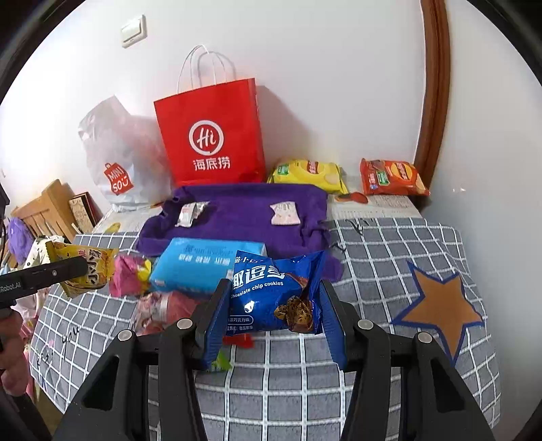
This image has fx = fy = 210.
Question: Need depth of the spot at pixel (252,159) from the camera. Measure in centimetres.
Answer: 44.1

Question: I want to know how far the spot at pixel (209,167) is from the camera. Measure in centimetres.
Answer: 46.3

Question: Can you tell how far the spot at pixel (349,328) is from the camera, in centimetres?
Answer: 7.5

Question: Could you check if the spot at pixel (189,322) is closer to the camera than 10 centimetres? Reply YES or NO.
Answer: YES.

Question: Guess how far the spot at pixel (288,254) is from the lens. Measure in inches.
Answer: 12.0

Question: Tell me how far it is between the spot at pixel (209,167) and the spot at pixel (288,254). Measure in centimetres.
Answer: 29.9

